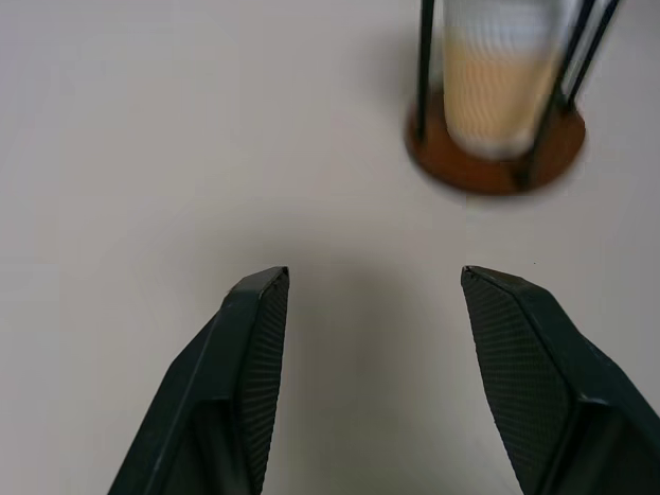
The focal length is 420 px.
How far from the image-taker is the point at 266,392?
0.075m

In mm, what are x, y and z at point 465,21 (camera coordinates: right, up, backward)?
(60, 101, -184)

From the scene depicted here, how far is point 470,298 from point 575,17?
13.5cm

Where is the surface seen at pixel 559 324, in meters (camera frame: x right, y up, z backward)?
(0.038, -0.013, -0.069)

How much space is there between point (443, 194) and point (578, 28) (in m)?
0.105

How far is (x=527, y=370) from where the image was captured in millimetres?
70

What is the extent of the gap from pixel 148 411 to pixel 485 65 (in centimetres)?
20.0

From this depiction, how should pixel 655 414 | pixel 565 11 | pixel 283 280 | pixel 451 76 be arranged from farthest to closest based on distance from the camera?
1. pixel 451 76
2. pixel 565 11
3. pixel 283 280
4. pixel 655 414

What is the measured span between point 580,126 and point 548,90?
61 millimetres

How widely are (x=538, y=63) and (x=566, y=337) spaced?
0.165 m

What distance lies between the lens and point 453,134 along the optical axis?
24.8cm

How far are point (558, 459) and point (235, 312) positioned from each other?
0.057 m

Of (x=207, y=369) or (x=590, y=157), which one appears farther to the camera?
(x=590, y=157)

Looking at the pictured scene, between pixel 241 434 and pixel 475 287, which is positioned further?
pixel 475 287

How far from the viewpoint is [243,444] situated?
0.064m

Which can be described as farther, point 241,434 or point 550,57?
point 550,57

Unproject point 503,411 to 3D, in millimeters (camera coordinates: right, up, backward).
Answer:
(33, -31, -79)

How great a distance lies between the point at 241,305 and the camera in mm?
75

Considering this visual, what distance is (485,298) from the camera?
0.294 feet

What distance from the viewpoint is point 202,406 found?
0.059m

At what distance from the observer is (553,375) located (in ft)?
0.206

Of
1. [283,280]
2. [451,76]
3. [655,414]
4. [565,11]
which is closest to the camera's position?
[655,414]

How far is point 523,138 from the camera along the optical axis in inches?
8.91
